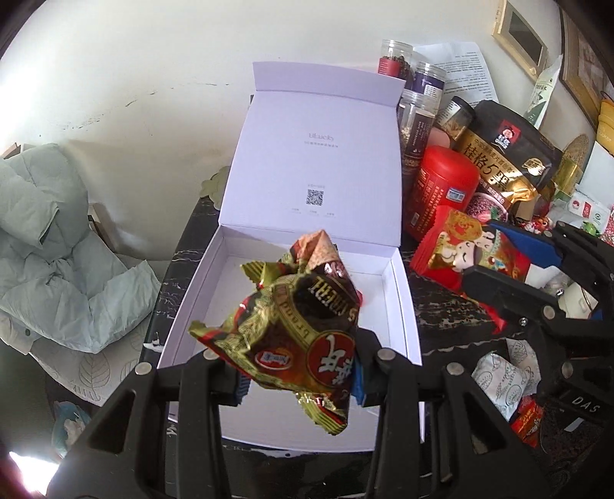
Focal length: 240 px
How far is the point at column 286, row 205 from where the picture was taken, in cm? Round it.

28 cm.

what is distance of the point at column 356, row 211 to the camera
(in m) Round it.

0.28 m.

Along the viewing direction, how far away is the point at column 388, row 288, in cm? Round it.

28 cm.

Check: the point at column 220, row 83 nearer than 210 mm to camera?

No.

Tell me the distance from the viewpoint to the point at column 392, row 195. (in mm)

283 mm.

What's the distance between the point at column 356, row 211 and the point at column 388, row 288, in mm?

105 mm.

